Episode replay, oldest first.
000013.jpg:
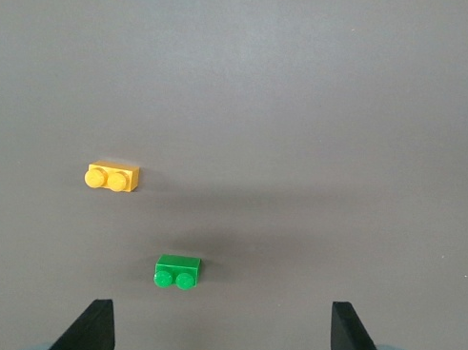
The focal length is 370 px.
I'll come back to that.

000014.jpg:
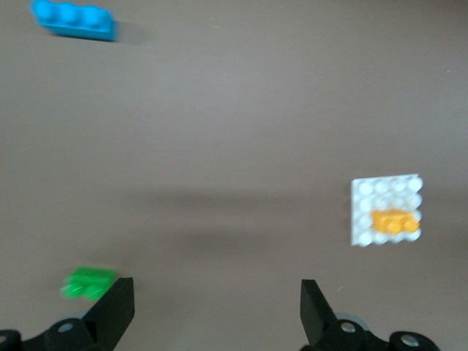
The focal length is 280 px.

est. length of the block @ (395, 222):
7.8 cm
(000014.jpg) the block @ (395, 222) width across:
4.8 cm
